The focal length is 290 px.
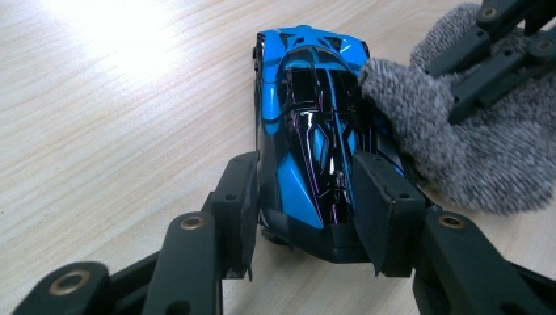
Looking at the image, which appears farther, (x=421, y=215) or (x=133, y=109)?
(x=133, y=109)

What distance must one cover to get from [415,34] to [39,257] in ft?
0.882

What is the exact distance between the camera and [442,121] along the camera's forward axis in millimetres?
120

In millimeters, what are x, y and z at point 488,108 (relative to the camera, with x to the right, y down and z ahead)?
(99, -23, 133)

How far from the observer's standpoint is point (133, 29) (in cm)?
19.2

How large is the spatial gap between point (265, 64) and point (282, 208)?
0.079m

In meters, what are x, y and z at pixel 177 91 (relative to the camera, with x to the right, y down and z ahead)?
(-0.059, -0.039, 0.167)

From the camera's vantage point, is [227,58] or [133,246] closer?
[133,246]

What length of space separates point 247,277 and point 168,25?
17.5 centimetres

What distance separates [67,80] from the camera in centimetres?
16.2

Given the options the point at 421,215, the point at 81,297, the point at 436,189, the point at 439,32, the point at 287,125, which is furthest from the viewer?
the point at 439,32

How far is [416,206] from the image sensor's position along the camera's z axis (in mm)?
68

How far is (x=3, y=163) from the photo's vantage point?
0.436 ft

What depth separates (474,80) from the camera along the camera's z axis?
127mm

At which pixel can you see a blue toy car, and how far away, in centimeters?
(314, 141), 10.1 centimeters

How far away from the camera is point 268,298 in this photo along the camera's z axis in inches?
4.52

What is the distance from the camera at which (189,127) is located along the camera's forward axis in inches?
6.07

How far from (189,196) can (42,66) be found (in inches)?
4.92
